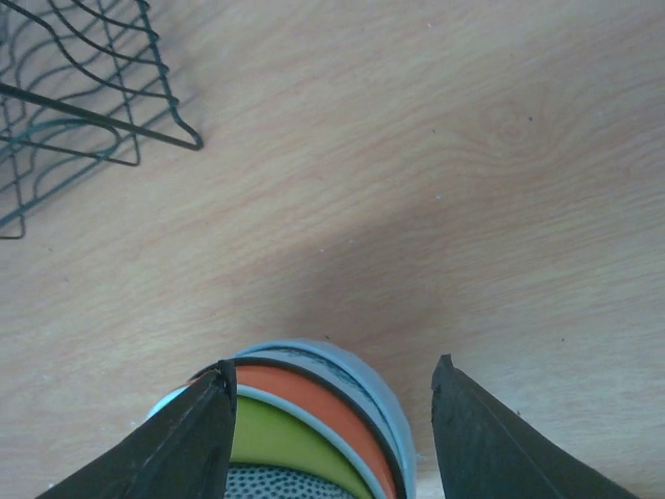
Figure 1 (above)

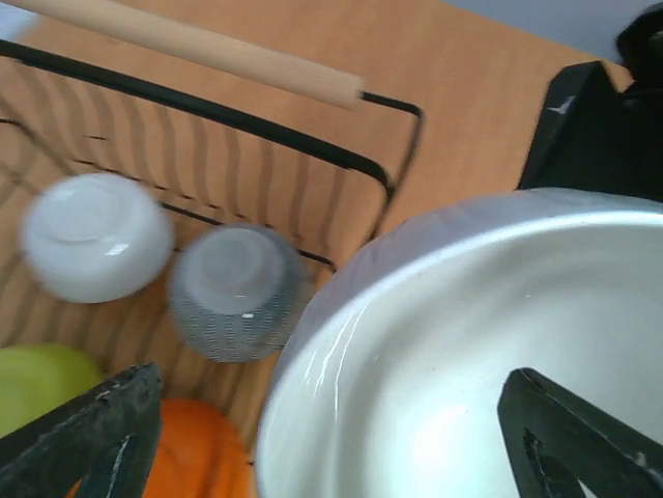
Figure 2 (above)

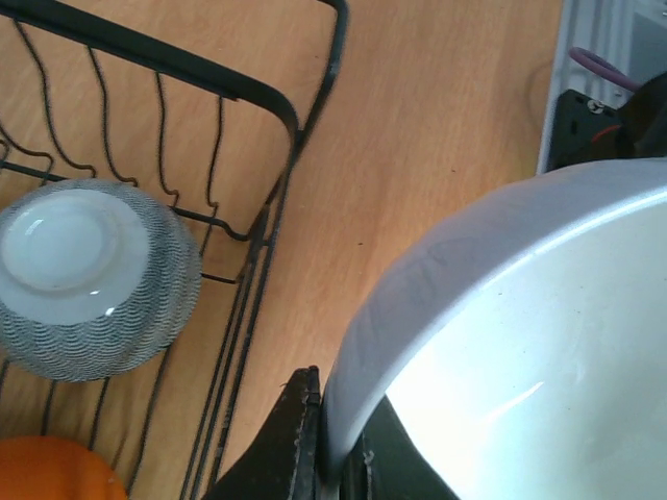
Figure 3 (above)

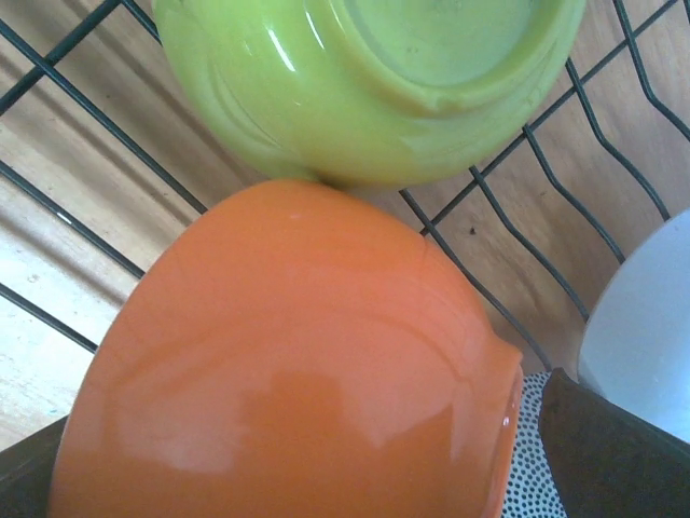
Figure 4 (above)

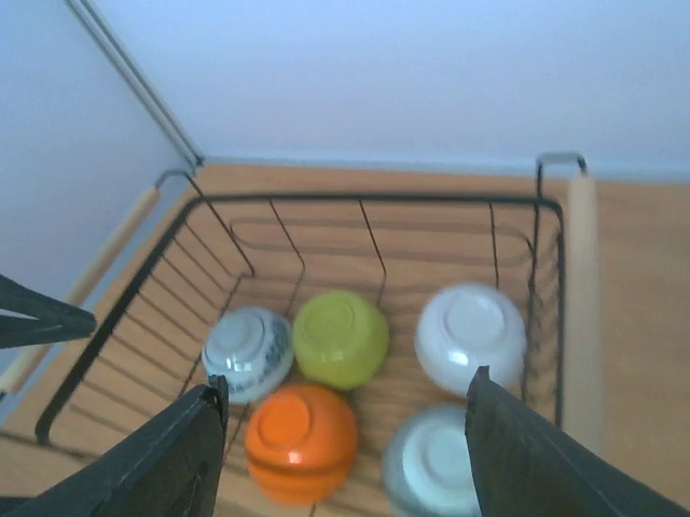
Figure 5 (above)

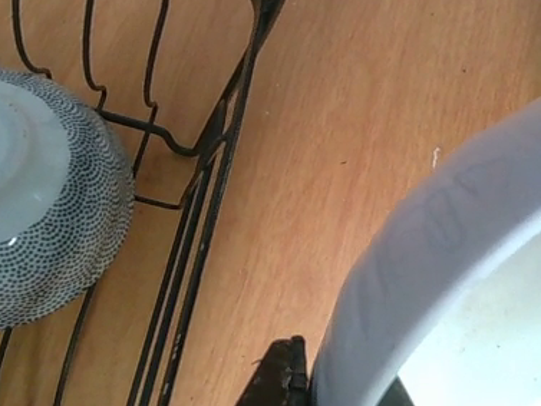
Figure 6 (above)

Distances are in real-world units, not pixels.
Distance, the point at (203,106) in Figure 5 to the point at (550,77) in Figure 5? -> The 3D distance between the point at (203,106) in Figure 5 and the point at (550,77) in Figure 5 comes to 588 mm.
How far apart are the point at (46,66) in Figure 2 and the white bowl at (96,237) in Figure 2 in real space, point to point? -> The point at (46,66) in Figure 2 and the white bowl at (96,237) in Figure 2 sit about 119 mm from each other.
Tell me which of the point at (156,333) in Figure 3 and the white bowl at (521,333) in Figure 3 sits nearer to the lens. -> In the comparison between the point at (156,333) in Figure 3 and the white bowl at (521,333) in Figure 3, the closer to the camera is the white bowl at (521,333) in Figure 3.
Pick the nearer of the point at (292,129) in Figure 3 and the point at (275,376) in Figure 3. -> Checking the point at (292,129) in Figure 3 against the point at (275,376) in Figure 3, the one with less depth is the point at (292,129) in Figure 3.
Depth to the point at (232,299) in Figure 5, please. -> The range from the camera to the point at (232,299) in Figure 5 is 620 mm.
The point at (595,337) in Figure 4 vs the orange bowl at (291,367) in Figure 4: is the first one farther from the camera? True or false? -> true
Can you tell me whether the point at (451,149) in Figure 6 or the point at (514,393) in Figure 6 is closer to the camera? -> The point at (451,149) in Figure 6 and the point at (514,393) in Figure 6 differ in depth, and the closer of them is the point at (514,393) in Figure 6.
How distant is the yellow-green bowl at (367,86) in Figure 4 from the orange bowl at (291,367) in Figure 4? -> The yellow-green bowl at (367,86) in Figure 4 lies at a distance from the orange bowl at (291,367) in Figure 4 of about 59 mm.
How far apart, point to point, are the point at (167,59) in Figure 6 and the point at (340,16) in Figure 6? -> The point at (340,16) in Figure 6 lies at a distance from the point at (167,59) in Figure 6 of about 115 mm.
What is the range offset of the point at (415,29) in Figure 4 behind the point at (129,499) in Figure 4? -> Seen from the camera, the point at (415,29) in Figure 4 lies further off than the point at (129,499) in Figure 4 by about 25 mm.
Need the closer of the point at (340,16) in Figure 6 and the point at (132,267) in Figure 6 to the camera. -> Depth-wise, of the point at (340,16) in Figure 6 and the point at (132,267) in Figure 6, the nearer is the point at (132,267) in Figure 6.
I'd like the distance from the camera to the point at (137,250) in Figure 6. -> The z-distance from the camera to the point at (137,250) in Figure 6 is 299 mm.
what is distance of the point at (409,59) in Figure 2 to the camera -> The picture puts the point at (409,59) in Figure 2 at a depth of 496 mm.
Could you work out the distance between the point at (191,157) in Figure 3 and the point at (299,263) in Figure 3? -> The vector from the point at (191,157) in Figure 3 to the point at (299,263) in Figure 3 has a length of 112 mm.
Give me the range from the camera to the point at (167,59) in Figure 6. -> The point at (167,59) in Figure 6 sits 324 mm from the camera.
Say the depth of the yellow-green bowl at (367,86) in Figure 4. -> Looking through the camera, the yellow-green bowl at (367,86) in Figure 4 is about 89 mm away.
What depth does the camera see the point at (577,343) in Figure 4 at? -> The point at (577,343) in Figure 4 lies at roughly 239 mm from the camera.
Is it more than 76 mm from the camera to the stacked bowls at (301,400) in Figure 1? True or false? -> true
